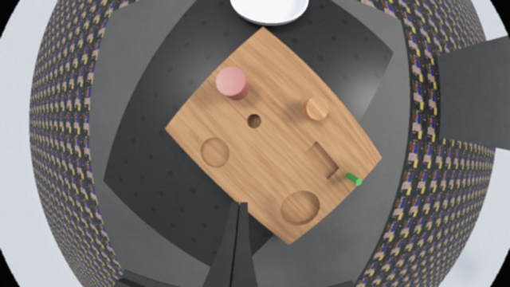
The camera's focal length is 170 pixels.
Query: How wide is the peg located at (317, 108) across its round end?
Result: 0.023 m.
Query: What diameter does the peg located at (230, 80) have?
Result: 0.027 m.
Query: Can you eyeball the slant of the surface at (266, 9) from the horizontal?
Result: 0 degrees.
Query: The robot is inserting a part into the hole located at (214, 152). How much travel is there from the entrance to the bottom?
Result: 0.006 m.
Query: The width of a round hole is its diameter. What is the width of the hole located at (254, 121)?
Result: 0.016 m.
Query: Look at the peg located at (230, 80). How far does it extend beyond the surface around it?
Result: 0.035 m.
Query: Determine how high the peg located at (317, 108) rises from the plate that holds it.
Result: 0.021 m.
